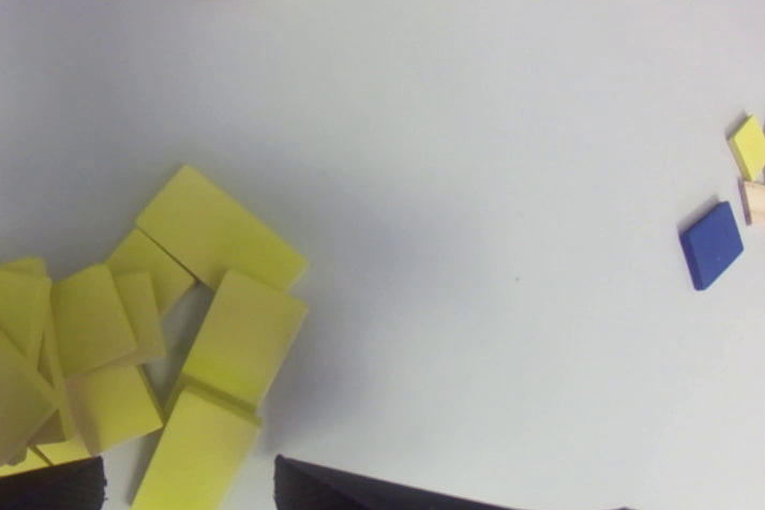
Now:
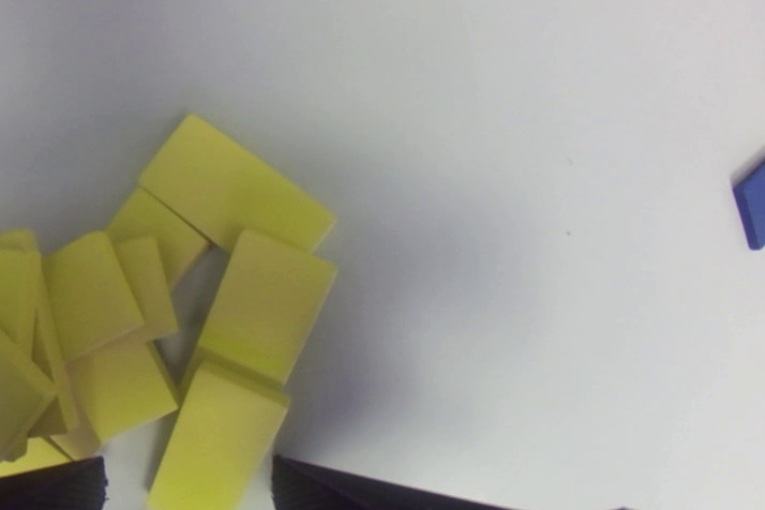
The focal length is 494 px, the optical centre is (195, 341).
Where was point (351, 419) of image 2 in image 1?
[318, 442]
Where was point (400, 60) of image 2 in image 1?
[374, 122]
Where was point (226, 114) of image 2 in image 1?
[217, 165]
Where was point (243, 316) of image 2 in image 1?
[225, 346]
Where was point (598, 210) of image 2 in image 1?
[548, 258]
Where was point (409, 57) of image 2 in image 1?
[383, 120]
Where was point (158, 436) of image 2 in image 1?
[140, 454]
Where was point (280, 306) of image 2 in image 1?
[257, 339]
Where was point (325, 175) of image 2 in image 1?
[301, 224]
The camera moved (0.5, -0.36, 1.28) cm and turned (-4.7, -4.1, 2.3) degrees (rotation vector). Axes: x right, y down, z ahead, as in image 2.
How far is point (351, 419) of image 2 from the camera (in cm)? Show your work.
In image 1: (318, 442)
Lens distortion: too large to triangulate
Depth by eye ~ 11.0 cm
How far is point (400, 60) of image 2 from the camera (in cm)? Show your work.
In image 1: (374, 122)
Lens distortion: too large to triangulate
Depth by eye ~ 9.7 cm
